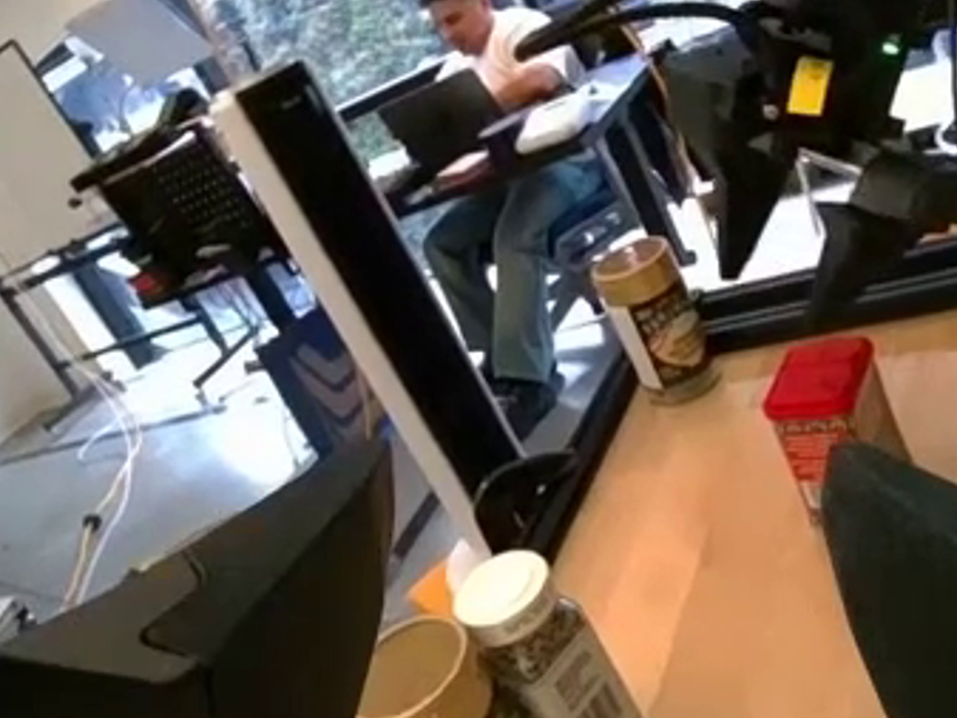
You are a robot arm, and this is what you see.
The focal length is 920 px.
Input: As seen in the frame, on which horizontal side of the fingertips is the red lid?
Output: right
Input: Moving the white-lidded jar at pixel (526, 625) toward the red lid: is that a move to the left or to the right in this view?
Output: right
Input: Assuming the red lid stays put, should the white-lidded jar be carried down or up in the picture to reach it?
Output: up
